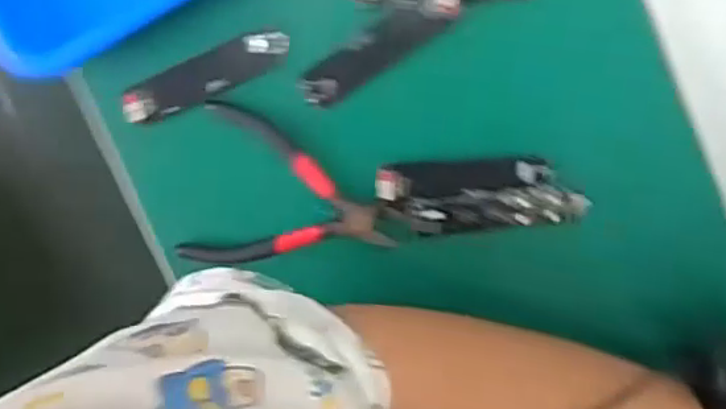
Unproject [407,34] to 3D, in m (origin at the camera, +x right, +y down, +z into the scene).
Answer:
(0.023, -0.091, 0.411)

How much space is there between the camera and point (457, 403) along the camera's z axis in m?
0.418

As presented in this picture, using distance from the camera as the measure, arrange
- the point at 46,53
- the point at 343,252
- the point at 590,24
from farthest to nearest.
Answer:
the point at 343,252 > the point at 590,24 > the point at 46,53

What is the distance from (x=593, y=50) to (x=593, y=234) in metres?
0.104

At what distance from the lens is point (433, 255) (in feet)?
1.654

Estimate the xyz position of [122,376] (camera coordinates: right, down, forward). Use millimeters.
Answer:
(-78, 56, 238)

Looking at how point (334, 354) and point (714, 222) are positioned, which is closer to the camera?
point (334, 354)

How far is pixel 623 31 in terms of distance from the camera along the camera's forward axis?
0.420 m

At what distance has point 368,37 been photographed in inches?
16.21

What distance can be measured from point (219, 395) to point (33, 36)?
0.233m

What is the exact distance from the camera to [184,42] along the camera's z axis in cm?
42.9

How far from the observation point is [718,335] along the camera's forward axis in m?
0.432

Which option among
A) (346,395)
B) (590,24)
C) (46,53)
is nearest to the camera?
(346,395)

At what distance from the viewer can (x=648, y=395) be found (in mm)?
416

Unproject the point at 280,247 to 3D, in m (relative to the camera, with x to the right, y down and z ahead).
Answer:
(-0.047, 0.024, 0.422)

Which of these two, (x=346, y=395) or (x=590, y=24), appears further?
(x=590, y=24)

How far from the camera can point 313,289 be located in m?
0.527

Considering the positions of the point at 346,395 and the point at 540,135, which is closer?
the point at 346,395

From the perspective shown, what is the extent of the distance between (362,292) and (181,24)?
0.220 meters

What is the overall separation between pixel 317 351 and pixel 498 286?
7.78 inches

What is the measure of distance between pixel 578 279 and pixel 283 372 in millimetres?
232

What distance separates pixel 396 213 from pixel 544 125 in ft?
0.335

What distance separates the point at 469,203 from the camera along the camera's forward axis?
41.9cm
